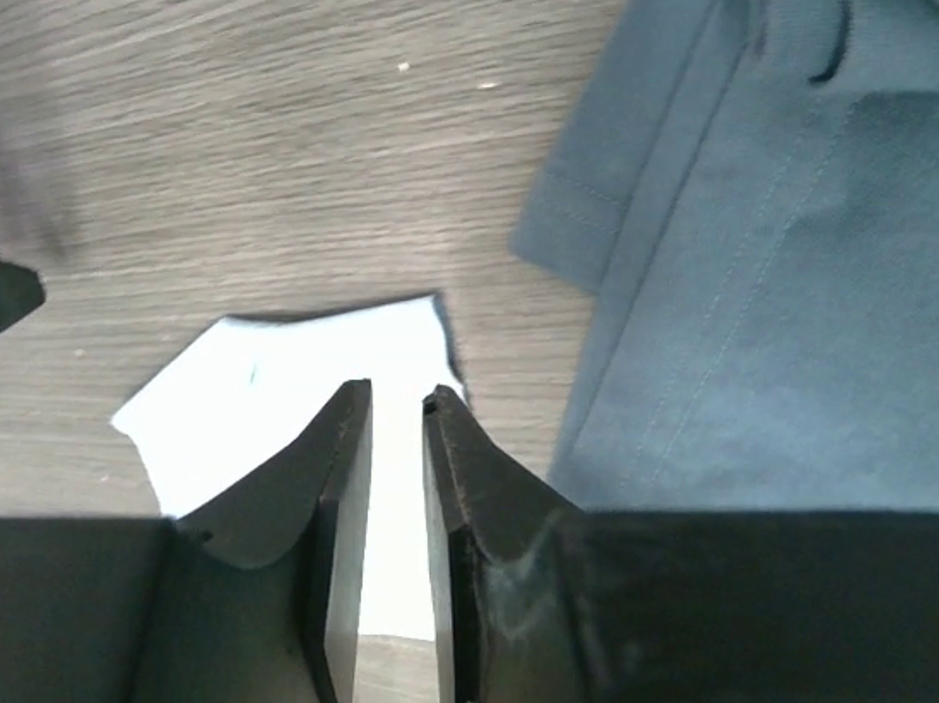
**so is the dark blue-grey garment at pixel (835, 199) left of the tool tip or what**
No.

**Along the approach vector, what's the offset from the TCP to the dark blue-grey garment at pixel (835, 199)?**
24 millimetres.

